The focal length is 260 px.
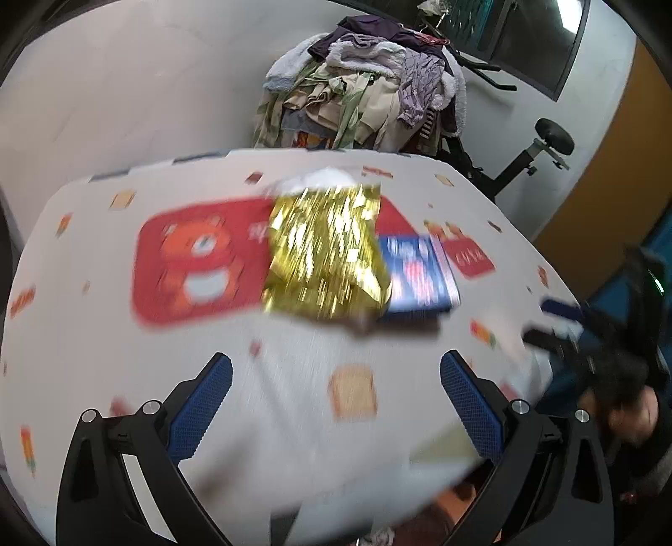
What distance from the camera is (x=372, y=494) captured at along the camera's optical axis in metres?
0.155

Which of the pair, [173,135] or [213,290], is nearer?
[213,290]

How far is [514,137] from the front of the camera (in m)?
0.972

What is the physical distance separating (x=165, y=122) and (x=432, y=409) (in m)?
1.161

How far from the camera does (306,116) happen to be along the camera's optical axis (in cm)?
75.1

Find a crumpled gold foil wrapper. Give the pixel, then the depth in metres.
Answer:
[325,256], 0.233 metres

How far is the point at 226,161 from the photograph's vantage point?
1.310 feet

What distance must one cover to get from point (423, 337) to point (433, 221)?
0.231 m

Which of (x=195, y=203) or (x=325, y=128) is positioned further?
(x=325, y=128)

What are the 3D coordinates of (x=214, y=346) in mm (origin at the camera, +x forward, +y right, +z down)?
(205, -105, 59)

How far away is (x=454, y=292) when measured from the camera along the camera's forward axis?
0.235 m

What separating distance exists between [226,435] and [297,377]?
0.079m

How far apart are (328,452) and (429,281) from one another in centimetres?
18.1

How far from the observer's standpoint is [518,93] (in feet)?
2.705

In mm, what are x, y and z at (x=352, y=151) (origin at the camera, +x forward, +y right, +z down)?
(521, 40, -280)

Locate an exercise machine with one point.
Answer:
(539, 147)

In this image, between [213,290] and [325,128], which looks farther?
[325,128]

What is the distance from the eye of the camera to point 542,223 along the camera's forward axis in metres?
1.038

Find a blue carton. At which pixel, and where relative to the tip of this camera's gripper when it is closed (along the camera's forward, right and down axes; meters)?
[415, 279], offset (0.111, 0.079, -0.035)

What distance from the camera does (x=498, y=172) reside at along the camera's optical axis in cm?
112.7
